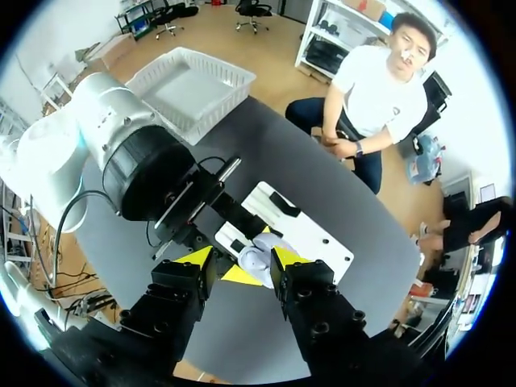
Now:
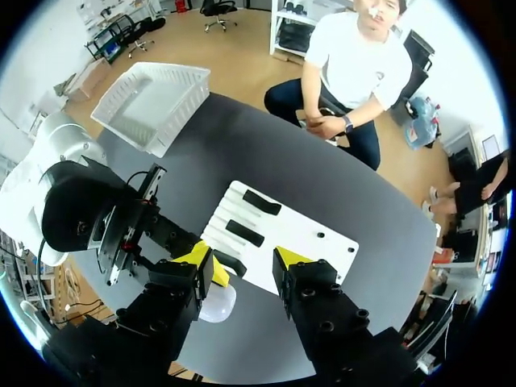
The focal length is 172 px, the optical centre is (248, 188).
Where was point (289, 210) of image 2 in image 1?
[304, 216]
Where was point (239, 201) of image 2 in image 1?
[263, 200]
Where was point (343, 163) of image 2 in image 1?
[351, 183]
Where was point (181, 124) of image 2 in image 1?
[218, 118]
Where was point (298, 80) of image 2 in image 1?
[321, 99]
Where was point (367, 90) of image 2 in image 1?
[381, 122]
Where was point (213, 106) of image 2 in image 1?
[248, 108]
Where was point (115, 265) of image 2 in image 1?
[172, 240]
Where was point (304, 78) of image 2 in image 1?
[328, 99]
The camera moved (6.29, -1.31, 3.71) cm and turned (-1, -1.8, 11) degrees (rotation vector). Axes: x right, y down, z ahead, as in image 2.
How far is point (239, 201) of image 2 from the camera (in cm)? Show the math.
Same point in image 1: (263, 200)
Lens distortion: small
With the camera's turn undone = (263, 200) rotated by (1, 1.8, -11) degrees = (270, 193)
Shift in x = 270 − 239 = 31 px
Pixels from centre = 270 − 248 = 22 px
Depth = (focal length × move right − pixels from centre × move ahead) ÷ shift = (172 × 6.29 − 22 × 3.71) ÷ 31 = (1081.88 − 81.62) ÷ 31 = 1000.26 ÷ 31 = 32.3 cm
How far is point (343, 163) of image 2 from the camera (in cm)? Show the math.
Same point in image 1: (351, 183)
Lens distortion: too large to triangulate
Depth by eye ≈ 34.3 cm
